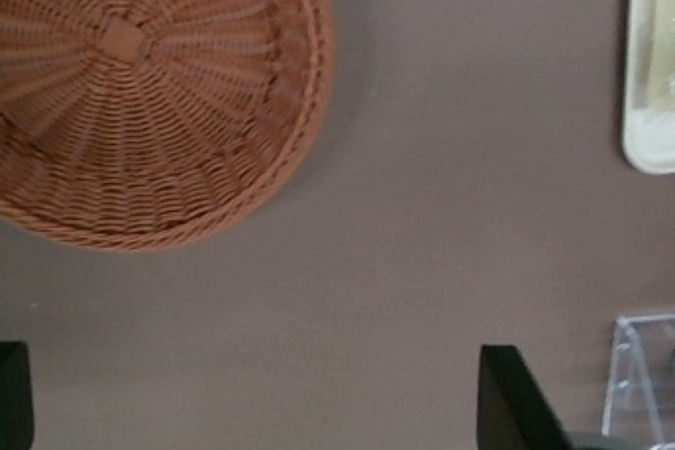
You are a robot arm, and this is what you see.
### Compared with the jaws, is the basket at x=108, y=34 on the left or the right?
left

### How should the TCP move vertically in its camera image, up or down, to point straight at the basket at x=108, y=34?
up

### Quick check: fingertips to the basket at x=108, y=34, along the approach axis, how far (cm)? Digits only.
38.9

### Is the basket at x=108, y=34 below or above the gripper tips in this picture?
above

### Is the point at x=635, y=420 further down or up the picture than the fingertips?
down

